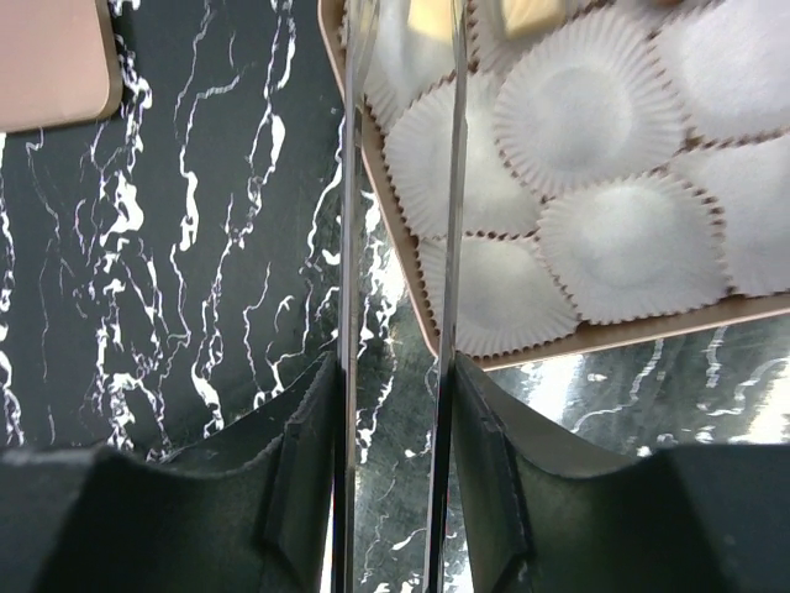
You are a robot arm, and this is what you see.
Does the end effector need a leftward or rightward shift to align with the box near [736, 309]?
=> Right
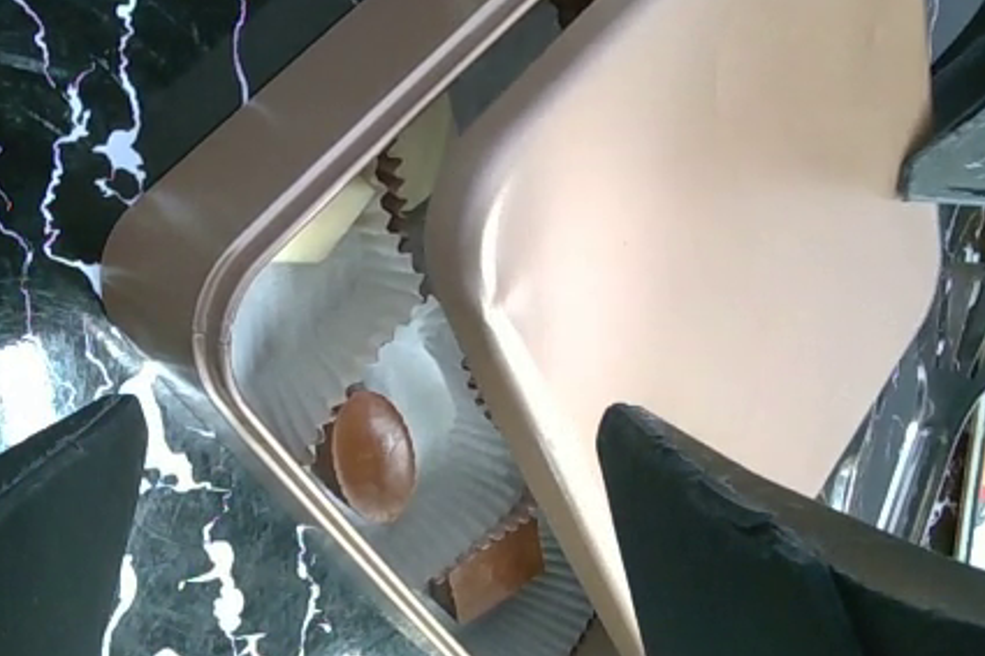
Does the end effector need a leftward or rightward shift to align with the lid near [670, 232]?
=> Right
